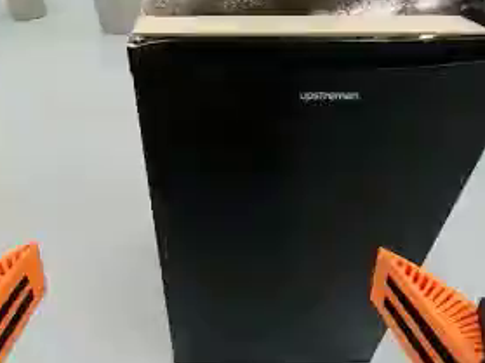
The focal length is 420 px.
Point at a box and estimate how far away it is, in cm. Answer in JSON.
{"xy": [325, 87], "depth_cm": 48.9}
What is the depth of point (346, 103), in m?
0.503
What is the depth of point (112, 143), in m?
1.601
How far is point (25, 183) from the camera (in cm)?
142.6
